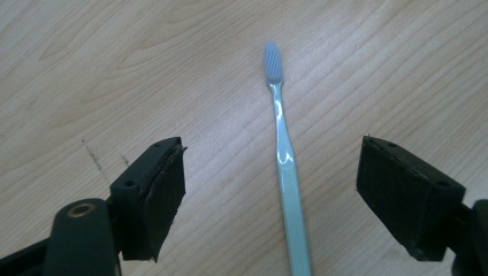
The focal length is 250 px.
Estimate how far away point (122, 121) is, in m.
0.20
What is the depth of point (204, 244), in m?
0.18
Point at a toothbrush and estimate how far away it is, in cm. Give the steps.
Location: (272, 59)
Edge pixels: (276, 160), (294, 158)
Size in pixels = √((294 − 276)² + (160 − 158)²) = 18 px
Real size ≈ 1.3 cm
Depth = focal length × real size / size in pixels = 250 × 1.3 / 18 = 18.1 cm
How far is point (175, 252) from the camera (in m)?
0.18
